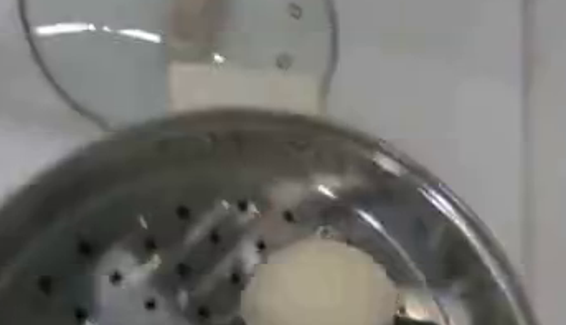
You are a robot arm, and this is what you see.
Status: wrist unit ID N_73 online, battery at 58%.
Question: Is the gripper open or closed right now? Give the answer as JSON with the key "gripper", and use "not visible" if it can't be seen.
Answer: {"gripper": "not visible"}

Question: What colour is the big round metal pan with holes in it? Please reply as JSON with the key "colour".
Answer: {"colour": "silver"}

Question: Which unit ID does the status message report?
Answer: N_73

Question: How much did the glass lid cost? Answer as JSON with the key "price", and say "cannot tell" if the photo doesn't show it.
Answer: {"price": "cannot tell"}

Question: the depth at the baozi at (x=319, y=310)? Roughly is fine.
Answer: Around 8 in

